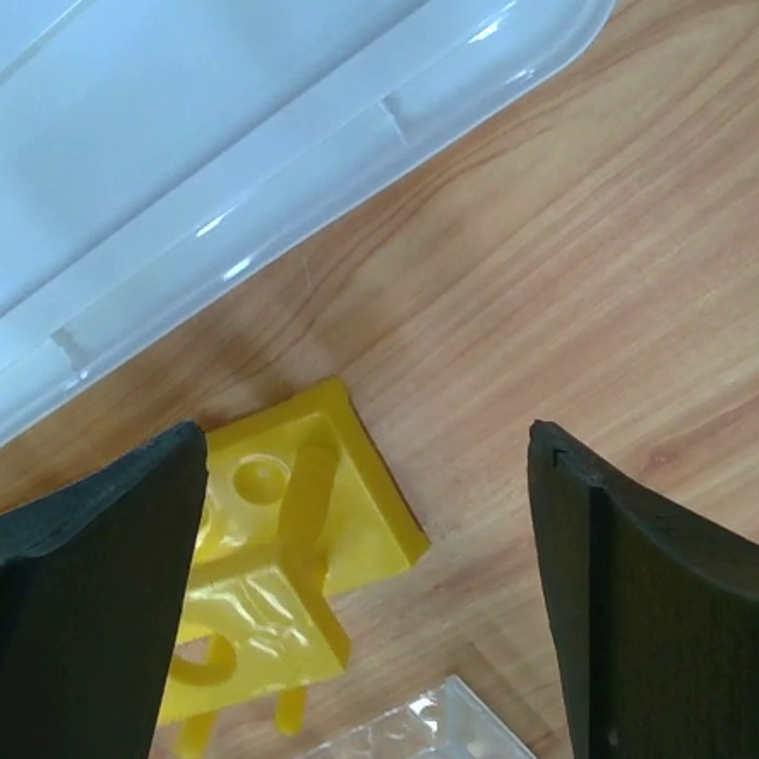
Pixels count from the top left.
1. Would the tool's pointing direction hit within 3.8 cm of the yellow holed rack at (x=298, y=528)?
Nope.
2. Need depth of the yellow holed rack at (x=298, y=528) from the camera. No need to be exact.
About 20 cm from the camera.
